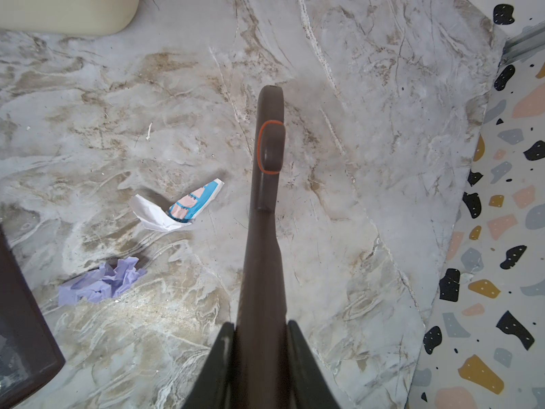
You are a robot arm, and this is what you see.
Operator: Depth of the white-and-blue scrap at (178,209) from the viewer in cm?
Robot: 26.3 centimetres.
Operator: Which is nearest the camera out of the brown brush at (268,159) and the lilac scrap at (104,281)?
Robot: The brown brush.
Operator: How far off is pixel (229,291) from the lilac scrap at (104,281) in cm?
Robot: 13.8 centimetres.
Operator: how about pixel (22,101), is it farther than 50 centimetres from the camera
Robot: No.
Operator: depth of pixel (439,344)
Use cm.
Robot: 43.6 centimetres.
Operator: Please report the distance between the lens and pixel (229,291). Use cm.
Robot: 28.7 centimetres.
